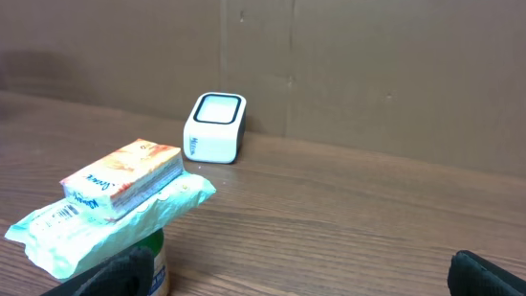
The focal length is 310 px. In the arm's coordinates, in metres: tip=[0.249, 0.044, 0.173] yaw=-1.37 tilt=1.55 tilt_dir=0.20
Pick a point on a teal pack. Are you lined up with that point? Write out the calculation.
Teal pack: at (70, 239)
Spot straight below the gripper: below the image
Gap right in the image ≈ -0.149 m
Gap up in the image ≈ 0.087 m
Image right, in the arm's axes = (cos(yaw), sin(yaw)) = (cos(-1.37), sin(-1.37)) = (0.199, -0.980)
Image up, in the arm's axes = (-sin(yaw), cos(yaw)) = (0.980, 0.199)
Move = gap right × image right + gap up × image up = -0.149 × (0.199, -0.980) + 0.087 × (0.980, 0.199) = (0.056, 0.163) m
Target = tip + move = (0.249, 0.044) + (0.056, 0.163) = (0.305, 0.207) m
Length of the move = √(0.056² + 0.163²) = 0.172 m
Lined up (within 0.02 m)? 0.172 ≥ 0.02, so no
